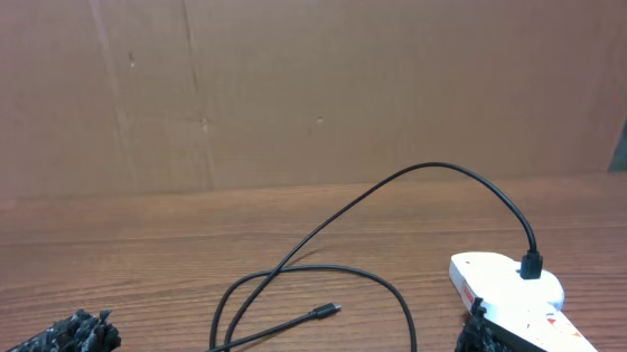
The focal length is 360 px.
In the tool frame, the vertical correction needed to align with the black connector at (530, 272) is 9.8 centimeters down.
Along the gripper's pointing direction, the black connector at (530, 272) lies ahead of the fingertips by 16.4 centimeters.
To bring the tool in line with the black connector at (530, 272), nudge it right.
